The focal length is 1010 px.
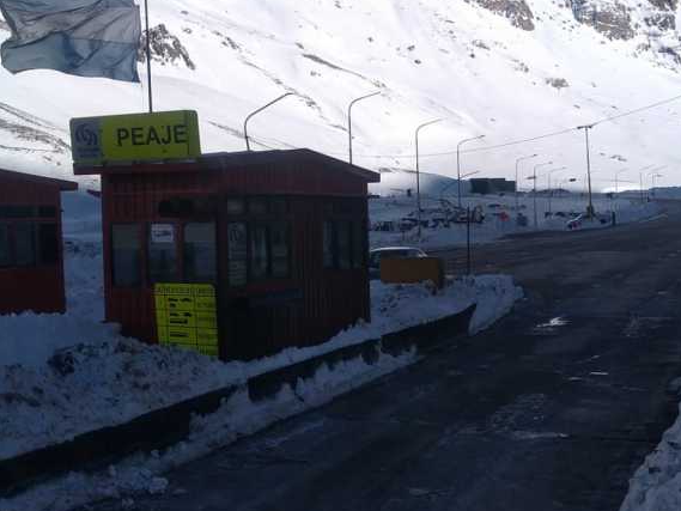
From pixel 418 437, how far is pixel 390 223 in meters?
59.6

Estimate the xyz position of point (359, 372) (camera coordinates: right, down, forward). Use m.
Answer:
(0.30, 1.81, 15.53)

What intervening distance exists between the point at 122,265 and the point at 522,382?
248 inches

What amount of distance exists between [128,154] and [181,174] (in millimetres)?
1055

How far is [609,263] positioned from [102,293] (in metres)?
21.6

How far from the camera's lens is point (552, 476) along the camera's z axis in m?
9.84

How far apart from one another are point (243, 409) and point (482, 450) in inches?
130

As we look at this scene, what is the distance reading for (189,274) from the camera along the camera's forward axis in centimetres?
1476

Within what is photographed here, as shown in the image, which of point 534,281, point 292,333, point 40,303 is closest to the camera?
point 292,333

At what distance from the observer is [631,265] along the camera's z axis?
38.5m

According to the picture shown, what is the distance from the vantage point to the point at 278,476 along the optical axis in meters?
10.1

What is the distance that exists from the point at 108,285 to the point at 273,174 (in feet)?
9.95

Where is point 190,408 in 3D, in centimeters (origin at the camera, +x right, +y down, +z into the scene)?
(-174, 179, 1182)

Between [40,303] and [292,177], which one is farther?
[40,303]

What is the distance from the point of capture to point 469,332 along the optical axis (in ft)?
69.6

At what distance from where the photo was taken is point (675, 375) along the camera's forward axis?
15.4 m

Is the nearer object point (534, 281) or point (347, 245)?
point (347, 245)

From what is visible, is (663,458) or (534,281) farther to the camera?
(534,281)

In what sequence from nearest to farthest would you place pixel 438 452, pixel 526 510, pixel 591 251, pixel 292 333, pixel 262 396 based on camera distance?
1. pixel 526 510
2. pixel 438 452
3. pixel 262 396
4. pixel 292 333
5. pixel 591 251

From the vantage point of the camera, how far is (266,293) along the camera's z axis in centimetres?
1550

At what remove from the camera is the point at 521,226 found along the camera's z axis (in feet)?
255

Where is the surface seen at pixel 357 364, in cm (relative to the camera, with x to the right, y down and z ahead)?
(26, 170, 1574)

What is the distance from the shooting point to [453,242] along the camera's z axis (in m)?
61.1
